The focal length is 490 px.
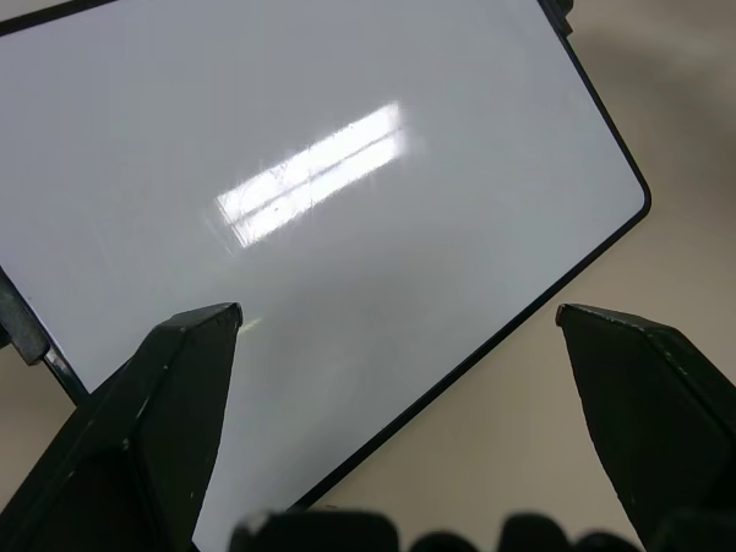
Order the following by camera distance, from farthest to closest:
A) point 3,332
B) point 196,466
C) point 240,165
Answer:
point 240,165
point 3,332
point 196,466

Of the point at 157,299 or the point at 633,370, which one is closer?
the point at 633,370

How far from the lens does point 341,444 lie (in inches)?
7.15

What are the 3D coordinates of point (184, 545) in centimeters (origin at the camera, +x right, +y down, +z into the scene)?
(-2.7, 4.0, 7.0)

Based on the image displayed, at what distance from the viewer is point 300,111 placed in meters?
0.195

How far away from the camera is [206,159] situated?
175 mm

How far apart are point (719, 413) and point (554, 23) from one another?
0.840 ft

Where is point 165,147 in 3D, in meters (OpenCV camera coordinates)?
(-0.072, -0.046, 0.170)

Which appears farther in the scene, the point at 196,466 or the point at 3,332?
the point at 3,332

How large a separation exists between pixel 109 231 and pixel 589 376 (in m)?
0.149

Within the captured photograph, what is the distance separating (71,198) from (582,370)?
15.8 centimetres

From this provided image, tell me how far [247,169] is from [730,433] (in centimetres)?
16.3

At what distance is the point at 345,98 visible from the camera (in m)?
0.205

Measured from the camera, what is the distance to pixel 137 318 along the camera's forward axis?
15.8cm

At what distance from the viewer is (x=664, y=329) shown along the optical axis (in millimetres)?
77

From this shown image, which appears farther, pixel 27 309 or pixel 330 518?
pixel 27 309

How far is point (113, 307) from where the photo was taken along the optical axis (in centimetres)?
15.5

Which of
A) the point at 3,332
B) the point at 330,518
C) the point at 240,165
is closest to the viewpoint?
the point at 330,518

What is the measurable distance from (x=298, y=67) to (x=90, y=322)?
127 mm

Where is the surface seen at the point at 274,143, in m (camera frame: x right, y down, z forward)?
(-0.036, -0.052, 0.187)

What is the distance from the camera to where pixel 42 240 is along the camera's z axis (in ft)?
0.489

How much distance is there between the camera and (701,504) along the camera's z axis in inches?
2.50

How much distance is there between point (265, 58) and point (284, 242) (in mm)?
76
